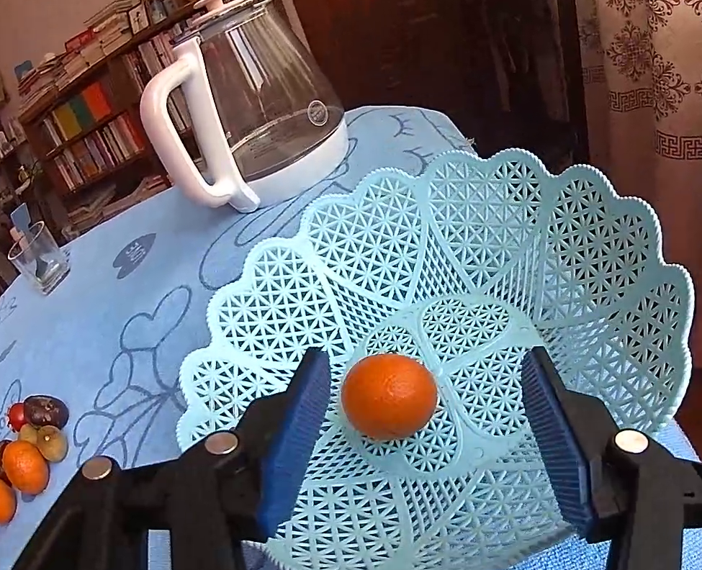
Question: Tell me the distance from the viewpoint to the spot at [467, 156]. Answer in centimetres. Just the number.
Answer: 22.8

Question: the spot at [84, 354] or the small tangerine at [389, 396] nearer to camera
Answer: small tangerine at [389, 396]

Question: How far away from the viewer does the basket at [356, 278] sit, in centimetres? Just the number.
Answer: 25.7

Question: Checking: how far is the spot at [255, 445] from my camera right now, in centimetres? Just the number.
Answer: 8.2

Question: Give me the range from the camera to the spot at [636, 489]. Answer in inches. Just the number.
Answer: 2.3

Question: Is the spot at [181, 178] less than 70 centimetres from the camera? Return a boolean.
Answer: True

